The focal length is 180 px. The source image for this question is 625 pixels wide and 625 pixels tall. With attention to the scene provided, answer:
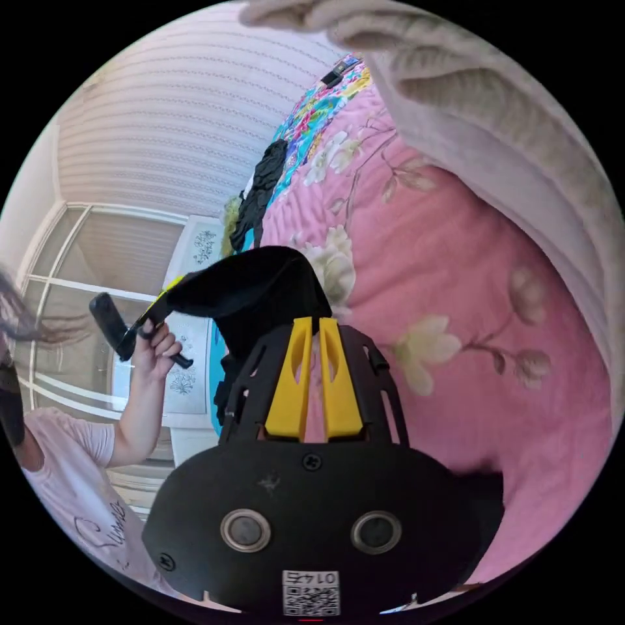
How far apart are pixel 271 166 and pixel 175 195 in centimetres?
162.5

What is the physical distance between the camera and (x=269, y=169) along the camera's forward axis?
0.636 meters

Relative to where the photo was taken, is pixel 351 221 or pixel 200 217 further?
pixel 200 217

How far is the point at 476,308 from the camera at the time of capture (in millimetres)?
106

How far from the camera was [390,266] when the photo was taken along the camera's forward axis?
178 mm

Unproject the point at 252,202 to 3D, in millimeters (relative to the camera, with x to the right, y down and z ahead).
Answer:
(-316, -612, 806)

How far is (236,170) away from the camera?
131.9 cm

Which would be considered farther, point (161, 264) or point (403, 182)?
point (161, 264)

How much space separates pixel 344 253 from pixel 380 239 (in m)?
0.062

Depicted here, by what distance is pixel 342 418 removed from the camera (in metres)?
0.063

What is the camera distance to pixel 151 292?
1.363 m

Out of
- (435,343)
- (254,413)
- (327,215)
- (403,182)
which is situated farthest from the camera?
(327,215)

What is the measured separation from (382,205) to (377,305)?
125mm

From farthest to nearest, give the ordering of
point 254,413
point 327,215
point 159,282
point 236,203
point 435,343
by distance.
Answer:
point 159,282, point 236,203, point 327,215, point 435,343, point 254,413

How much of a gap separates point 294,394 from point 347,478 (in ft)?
0.128

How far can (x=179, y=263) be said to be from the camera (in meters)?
1.482

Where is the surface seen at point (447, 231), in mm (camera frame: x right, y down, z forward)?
(119, -80, 127)

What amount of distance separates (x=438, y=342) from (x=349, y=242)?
17.3 cm

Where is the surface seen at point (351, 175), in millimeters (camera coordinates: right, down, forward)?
(58, -226, 230)

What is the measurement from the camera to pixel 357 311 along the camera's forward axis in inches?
8.25

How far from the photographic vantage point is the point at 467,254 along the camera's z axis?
11.3 centimetres

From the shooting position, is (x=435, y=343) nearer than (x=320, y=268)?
Yes

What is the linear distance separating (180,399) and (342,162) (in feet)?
5.675
